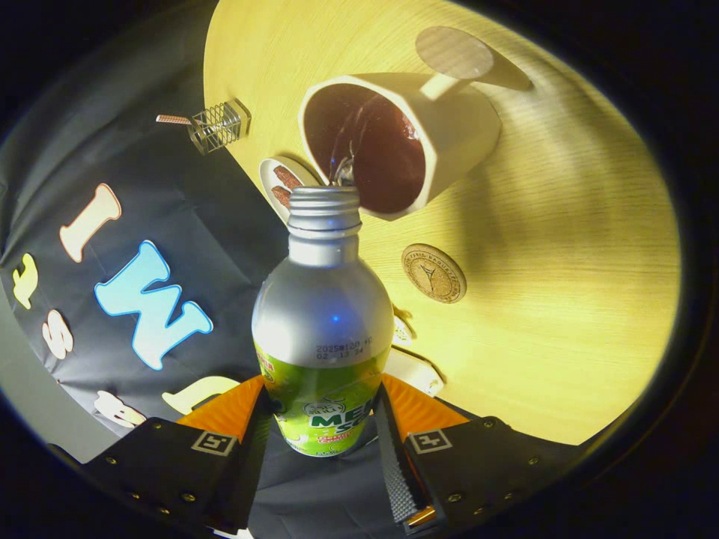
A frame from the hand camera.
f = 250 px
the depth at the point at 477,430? 2.6 inches
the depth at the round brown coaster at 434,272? 13.4 inches
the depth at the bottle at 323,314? 3.3 inches
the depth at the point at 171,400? 20.0 inches
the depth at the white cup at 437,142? 3.6 inches
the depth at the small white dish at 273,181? 18.1 inches
